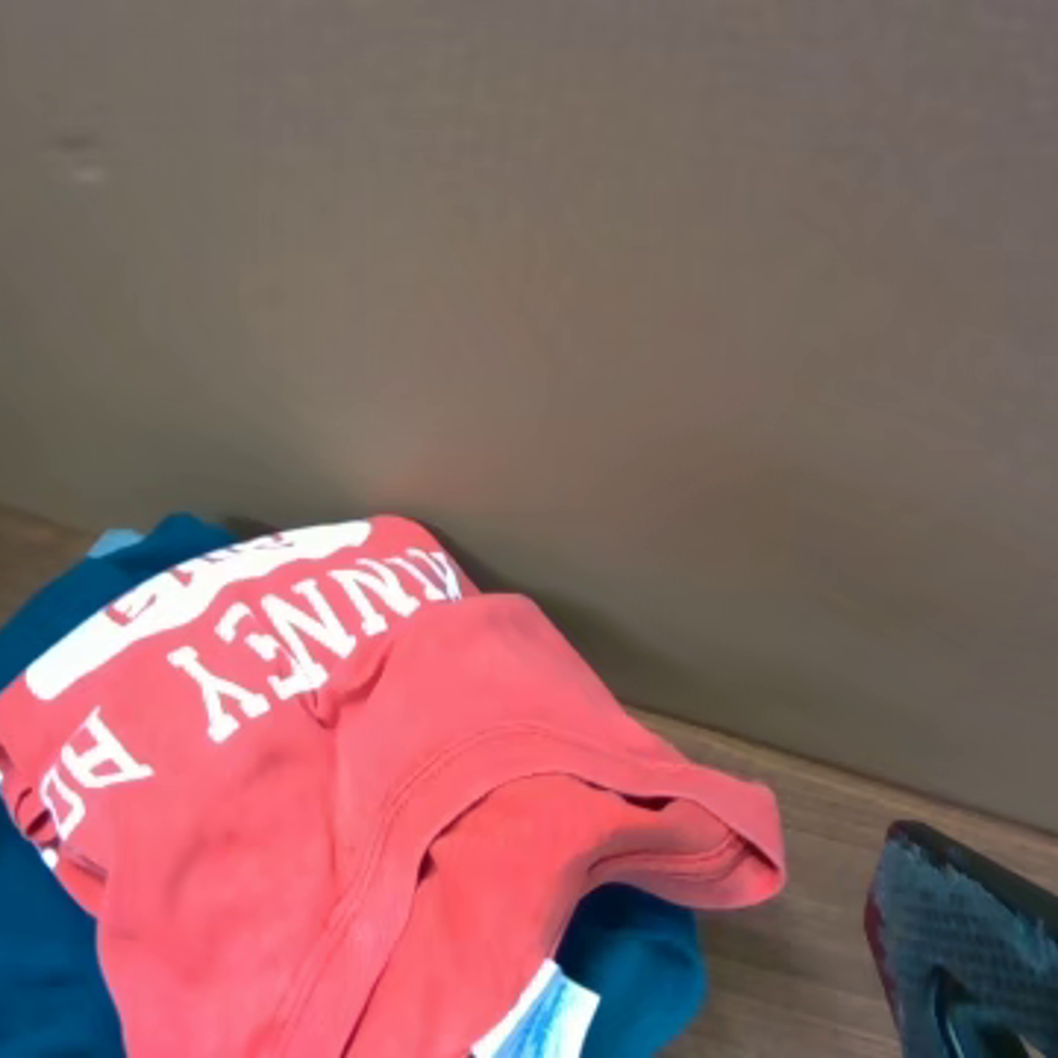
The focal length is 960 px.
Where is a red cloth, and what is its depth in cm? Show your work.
Pixel: (333, 777)
Endpoints: (100, 924), (589, 672)
Size in pixels = sqrt((589 - 100)**2 + (924 - 672)**2) = 550 px
Physical size ~ 17.4 cm
Distance from the camera = focal length * physical size / size in pixels = 960 * 17.4 / 550 = 30.4 cm
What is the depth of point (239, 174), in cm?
31.6
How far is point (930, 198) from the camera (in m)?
0.248
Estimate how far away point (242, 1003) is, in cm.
27.3
